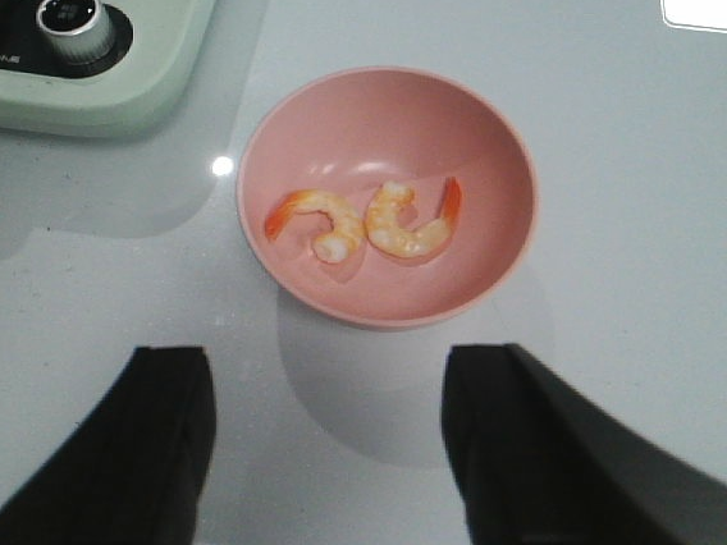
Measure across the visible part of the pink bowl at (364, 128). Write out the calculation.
Physical size ≈ 13.3 cm
Edges: (287, 97), (484, 294)
Apparent size = √((484 − 287)² + (294 − 97)²) = 279 px
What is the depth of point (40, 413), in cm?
29.5
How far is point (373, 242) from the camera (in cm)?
32.0
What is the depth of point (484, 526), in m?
0.088
